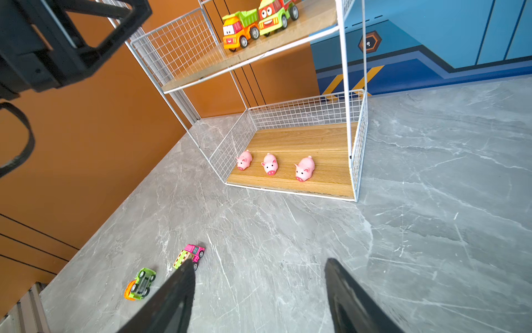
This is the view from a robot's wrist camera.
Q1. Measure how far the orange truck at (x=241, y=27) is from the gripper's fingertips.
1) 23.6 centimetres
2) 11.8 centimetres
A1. 1

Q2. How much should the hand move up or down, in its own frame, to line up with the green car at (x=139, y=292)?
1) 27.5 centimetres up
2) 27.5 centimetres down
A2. 2

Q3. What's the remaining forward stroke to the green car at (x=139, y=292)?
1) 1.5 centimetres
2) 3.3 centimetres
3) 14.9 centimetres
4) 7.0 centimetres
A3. 3

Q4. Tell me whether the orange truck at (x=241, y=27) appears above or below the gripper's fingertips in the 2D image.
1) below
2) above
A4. 2

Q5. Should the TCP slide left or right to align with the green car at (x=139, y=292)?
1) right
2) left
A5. 2

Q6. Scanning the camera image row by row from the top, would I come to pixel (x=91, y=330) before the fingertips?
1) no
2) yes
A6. 1

